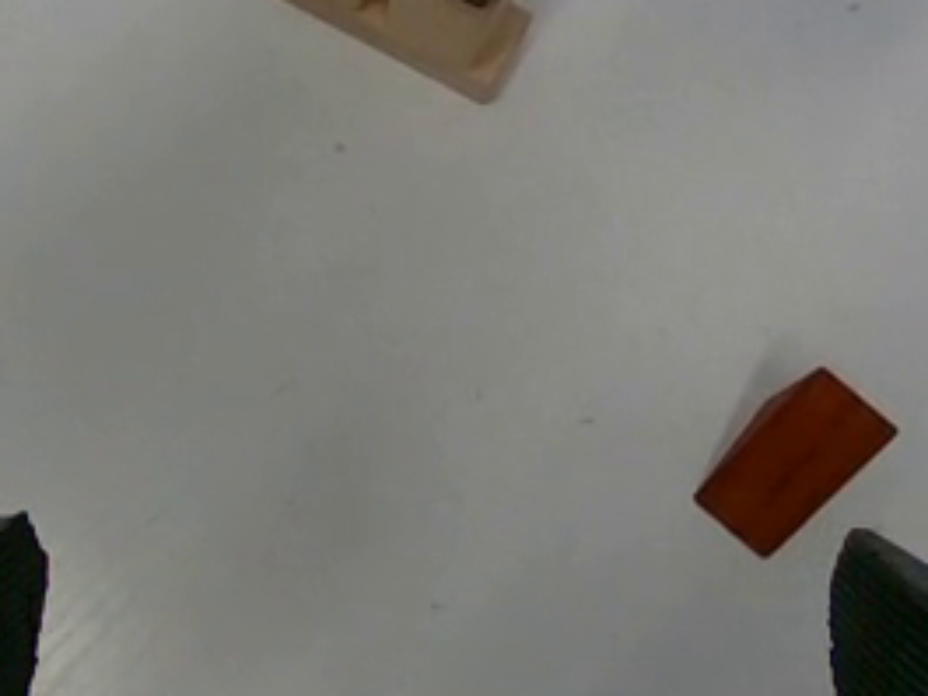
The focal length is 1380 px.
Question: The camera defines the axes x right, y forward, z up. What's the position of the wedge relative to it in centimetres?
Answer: [9.1, 40.1, -2.0]

